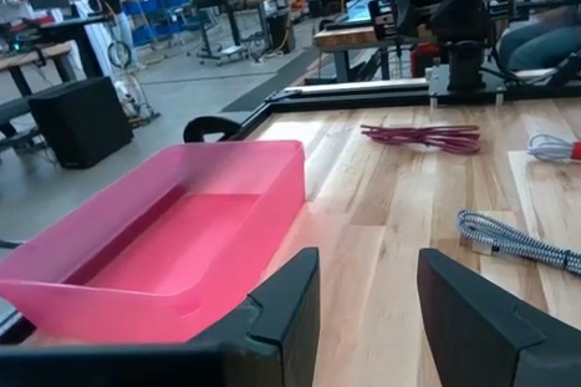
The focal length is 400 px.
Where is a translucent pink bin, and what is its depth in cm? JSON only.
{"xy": [166, 240], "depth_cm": 42.6}
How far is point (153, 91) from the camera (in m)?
4.63
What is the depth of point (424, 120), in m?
0.63
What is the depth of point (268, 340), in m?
0.06
